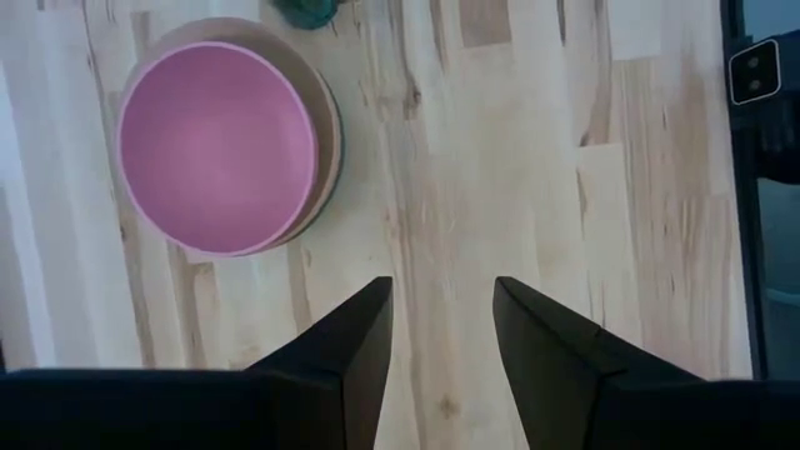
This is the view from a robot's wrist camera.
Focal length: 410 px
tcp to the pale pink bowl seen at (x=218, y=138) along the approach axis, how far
approx. 20.2 centimeters
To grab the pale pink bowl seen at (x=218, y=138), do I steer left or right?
left
